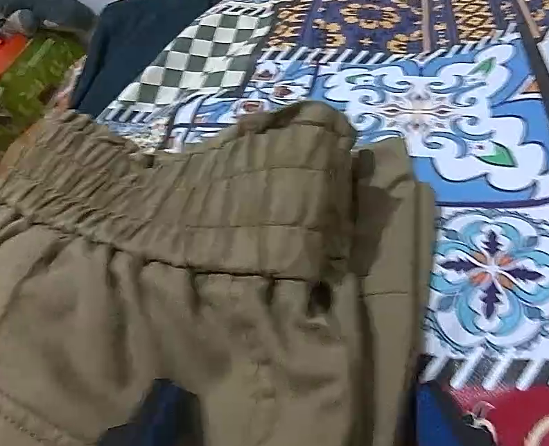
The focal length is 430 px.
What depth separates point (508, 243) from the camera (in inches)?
5.20

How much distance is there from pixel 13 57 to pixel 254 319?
172.4 cm

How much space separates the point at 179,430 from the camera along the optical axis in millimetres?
104

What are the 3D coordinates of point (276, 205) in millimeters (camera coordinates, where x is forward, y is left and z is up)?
(143, -1, 6)

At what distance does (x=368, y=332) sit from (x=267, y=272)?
0.117ft

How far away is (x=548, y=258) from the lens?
12.0 centimetres

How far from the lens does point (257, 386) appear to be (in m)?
0.12

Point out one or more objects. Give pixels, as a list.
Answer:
- waistband (168,192)

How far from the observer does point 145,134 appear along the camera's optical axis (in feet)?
0.91

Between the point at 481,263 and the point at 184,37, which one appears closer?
the point at 481,263

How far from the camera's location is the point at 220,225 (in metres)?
0.15

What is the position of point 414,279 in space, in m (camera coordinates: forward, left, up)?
(0.128, -0.044, -0.017)

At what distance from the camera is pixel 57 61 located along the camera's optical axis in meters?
1.50

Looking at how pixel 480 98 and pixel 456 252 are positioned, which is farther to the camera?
pixel 480 98

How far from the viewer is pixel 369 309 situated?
0.12 m

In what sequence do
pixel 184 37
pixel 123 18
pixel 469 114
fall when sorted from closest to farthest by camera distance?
pixel 469 114, pixel 184 37, pixel 123 18

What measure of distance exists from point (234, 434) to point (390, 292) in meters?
0.06

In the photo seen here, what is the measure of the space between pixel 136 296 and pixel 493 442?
0.12 metres
